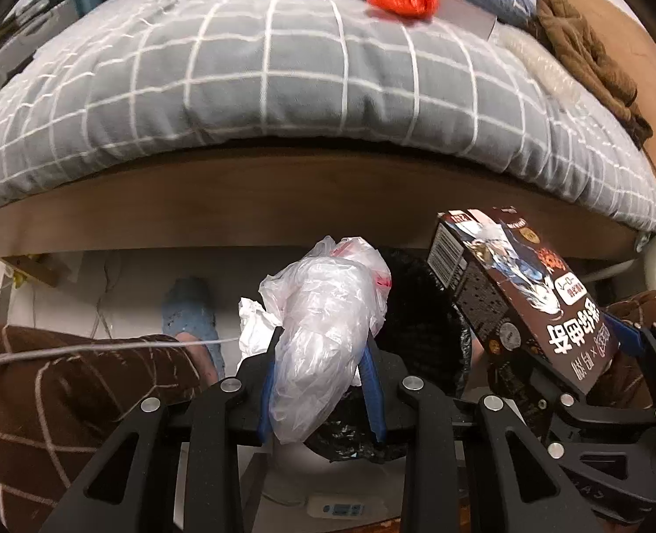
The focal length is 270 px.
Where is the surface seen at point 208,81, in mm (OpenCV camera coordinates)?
(-70, -111, 121)

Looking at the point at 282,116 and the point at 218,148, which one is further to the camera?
the point at 218,148

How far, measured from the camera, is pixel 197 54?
11.5 centimetres

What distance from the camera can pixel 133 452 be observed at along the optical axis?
0.145 feet

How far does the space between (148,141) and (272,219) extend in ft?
0.542

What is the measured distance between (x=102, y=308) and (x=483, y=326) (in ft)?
2.495

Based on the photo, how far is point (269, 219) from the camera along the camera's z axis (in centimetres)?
28.9

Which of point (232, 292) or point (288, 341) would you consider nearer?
point (288, 341)

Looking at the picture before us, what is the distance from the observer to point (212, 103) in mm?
128

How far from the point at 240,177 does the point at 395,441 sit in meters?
0.221

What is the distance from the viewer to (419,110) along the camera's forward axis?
144mm

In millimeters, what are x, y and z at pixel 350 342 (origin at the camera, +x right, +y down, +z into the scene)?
(8, 27, 93)

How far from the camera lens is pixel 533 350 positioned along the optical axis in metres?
0.102

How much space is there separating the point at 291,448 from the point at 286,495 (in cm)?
11.7

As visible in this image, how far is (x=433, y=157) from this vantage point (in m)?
0.215

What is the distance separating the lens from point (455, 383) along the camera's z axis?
12.44 inches

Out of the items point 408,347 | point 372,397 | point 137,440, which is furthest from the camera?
point 408,347
